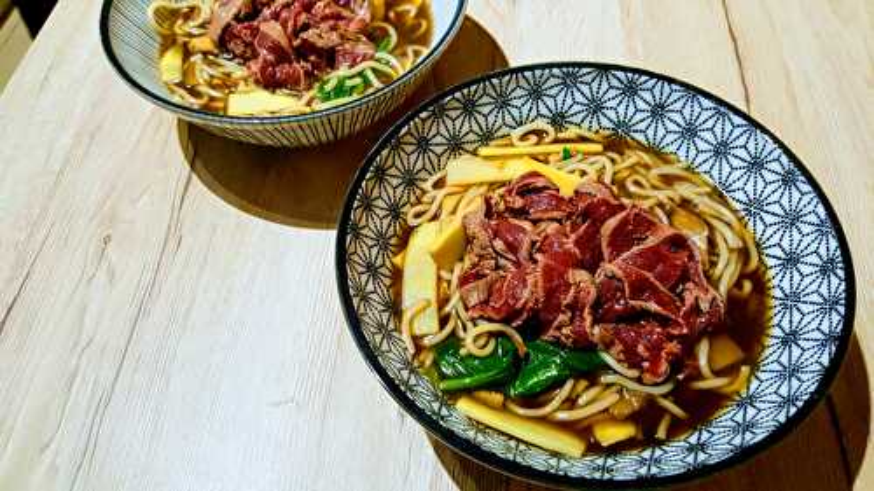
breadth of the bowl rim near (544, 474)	18.6 centimeters.
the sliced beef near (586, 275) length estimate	11.5 centimeters.
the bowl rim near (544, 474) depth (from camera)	36.8 centimeters.
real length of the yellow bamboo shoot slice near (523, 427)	5.4 centimeters.
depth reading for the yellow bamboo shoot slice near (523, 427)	41.3 centimeters.
